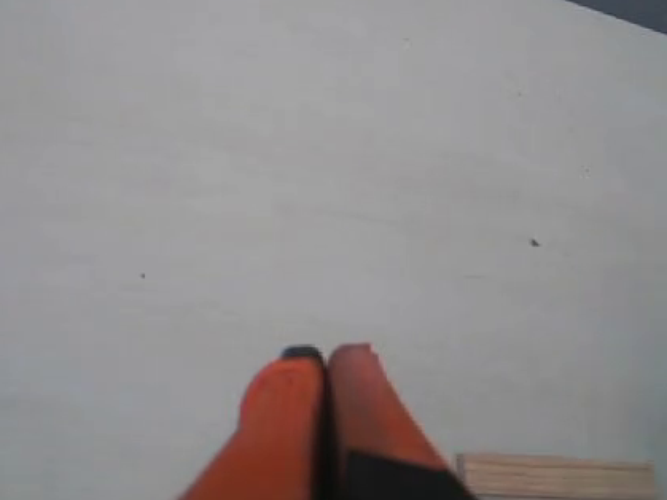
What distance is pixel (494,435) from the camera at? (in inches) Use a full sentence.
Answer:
Relative to the camera, pixel (494,435) sits at a depth of 15.8 inches.
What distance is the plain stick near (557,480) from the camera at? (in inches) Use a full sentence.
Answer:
Relative to the camera, the plain stick near (557,480) sits at a depth of 15.9 inches.
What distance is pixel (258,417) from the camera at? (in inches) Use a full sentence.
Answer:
Relative to the camera, pixel (258,417) sits at a depth of 3.7 inches.
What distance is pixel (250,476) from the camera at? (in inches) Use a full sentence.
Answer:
Relative to the camera, pixel (250,476) sits at a depth of 3.2 inches.
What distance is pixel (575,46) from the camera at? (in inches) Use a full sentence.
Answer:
Relative to the camera, pixel (575,46) sits at a depth of 21.2 inches.
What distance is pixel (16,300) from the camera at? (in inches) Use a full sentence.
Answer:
Relative to the camera, pixel (16,300) sits at a depth of 13.2 inches.
